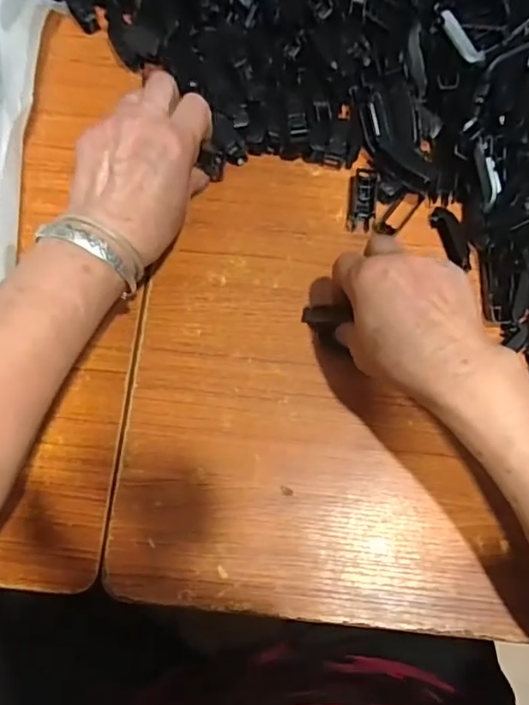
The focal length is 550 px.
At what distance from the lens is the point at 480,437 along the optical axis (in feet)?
0.953

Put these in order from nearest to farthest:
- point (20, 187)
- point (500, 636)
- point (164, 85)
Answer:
point (500, 636) < point (164, 85) < point (20, 187)

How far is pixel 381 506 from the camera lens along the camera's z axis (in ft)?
1.230

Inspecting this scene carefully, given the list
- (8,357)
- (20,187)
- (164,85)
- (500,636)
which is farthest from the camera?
(20,187)

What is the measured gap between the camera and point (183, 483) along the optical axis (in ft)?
1.247

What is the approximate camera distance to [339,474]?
38.1 centimetres

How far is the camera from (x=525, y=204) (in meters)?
0.429

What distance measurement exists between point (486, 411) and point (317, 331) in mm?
154

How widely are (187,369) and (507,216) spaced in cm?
26.8

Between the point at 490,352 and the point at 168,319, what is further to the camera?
the point at 168,319

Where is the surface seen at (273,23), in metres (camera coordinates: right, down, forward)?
(0.007, -0.236, 0.435)

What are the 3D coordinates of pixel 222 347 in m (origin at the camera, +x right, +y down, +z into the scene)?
(-0.031, -0.002, 0.414)

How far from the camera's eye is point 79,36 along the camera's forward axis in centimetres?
49.5

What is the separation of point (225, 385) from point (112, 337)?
92 mm

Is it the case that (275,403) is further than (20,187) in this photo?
No

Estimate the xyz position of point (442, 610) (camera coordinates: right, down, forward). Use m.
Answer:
(0.123, 0.178, 0.353)

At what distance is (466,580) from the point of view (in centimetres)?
35.9

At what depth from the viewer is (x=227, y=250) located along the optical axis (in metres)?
0.438

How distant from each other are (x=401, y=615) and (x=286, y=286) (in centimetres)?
25.3

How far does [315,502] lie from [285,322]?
5.39 inches

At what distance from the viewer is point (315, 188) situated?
456mm

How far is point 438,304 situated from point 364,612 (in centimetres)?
20.9

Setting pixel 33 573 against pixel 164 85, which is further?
pixel 164 85
